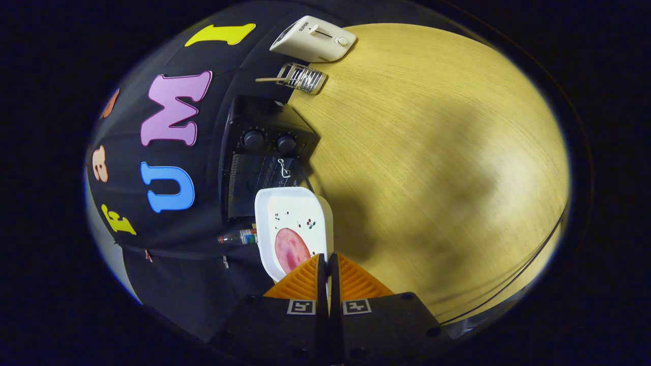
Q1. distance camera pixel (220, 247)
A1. 76.7 cm

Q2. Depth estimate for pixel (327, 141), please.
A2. 32.6 cm

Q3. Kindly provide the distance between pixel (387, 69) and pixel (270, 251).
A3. 44.0 cm

